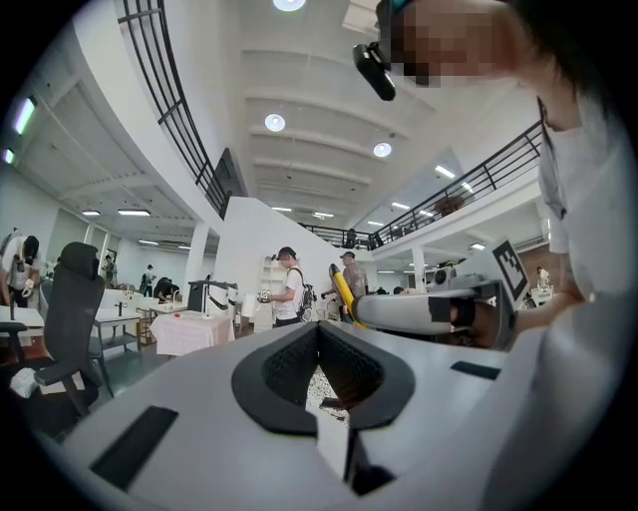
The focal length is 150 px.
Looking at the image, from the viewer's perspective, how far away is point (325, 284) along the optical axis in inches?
159.44

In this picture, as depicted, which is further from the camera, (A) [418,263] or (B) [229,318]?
(A) [418,263]

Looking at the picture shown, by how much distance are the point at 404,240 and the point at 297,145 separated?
494.9 cm

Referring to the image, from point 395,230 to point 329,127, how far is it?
444.6cm

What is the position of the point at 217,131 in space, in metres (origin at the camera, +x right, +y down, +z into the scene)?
(-2.550, -3.089, 2.735)

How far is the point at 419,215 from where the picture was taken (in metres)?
4.64

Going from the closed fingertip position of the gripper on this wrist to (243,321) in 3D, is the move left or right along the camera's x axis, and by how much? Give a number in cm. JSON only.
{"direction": "left", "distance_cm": 155.0}

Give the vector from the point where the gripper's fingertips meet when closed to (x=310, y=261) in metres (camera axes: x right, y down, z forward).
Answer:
(-0.231, 0.191, 3.987)

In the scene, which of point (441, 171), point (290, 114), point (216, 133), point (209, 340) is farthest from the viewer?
point (441, 171)

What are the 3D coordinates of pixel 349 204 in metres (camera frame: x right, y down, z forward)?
(1.676, -2.674, 7.858)

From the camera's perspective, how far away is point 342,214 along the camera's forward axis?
8678 mm

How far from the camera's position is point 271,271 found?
3.70 metres

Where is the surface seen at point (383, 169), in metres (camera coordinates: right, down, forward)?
(2.772, -3.603, 5.653)

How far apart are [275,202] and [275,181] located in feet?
5.14

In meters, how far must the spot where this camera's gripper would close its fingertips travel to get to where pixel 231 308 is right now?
3.31

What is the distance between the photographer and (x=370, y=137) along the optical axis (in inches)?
165.98

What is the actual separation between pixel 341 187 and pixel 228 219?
5029 millimetres

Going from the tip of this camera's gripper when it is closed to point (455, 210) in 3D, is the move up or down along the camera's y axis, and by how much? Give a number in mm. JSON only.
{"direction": "up", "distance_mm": 1206}

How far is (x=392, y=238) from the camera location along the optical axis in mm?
5676

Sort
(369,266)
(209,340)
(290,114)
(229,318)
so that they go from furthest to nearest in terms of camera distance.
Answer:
1. (369,266)
2. (290,114)
3. (229,318)
4. (209,340)

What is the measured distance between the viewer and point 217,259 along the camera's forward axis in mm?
3491

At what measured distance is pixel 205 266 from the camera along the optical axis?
5238 mm

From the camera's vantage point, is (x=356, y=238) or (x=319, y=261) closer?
(x=319, y=261)

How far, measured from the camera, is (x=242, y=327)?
8.677 feet

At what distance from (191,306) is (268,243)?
239.7 cm

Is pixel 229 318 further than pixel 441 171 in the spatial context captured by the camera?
No

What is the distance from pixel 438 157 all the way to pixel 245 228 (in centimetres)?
625.6
